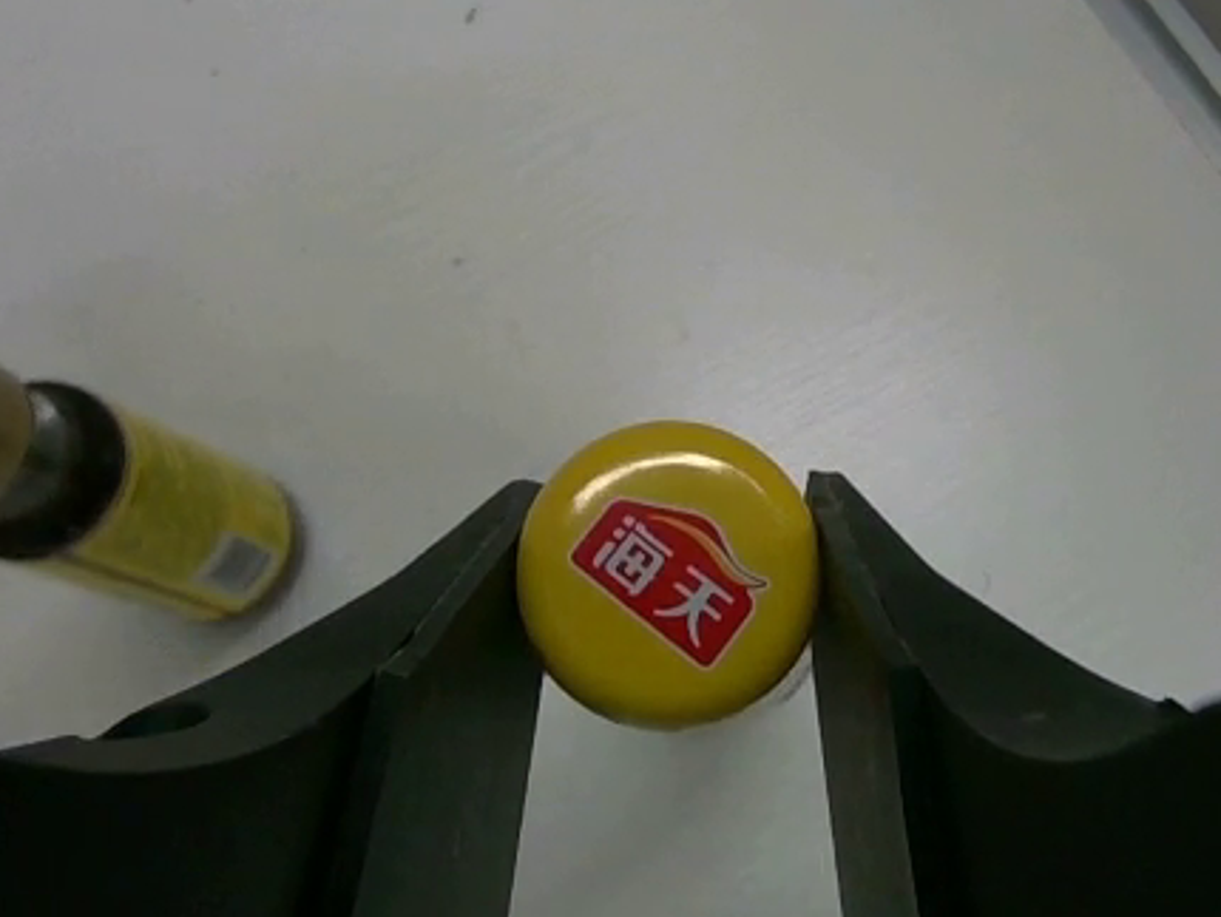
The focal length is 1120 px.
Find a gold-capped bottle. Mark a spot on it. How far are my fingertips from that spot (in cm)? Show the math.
Where the fingertips would meet: pixel (677, 504), depth ≈ 14.9 cm
Gold-capped bottle: pixel (38, 475), depth ≈ 20.3 cm
Ahead = object depth − fingertip depth = 20.3 − 14.9 = 5.4 cm
Right of the fingertips ≈ -11.9 cm
Down from the fingertips ≈ 0.2 cm
Total distance = √(ahead² + right² + down²) = √(5.4² + (-11.9)² + 0.2²) = 13.1 cm
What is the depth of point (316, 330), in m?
0.340
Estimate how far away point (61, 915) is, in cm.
4.4
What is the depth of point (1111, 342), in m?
0.346
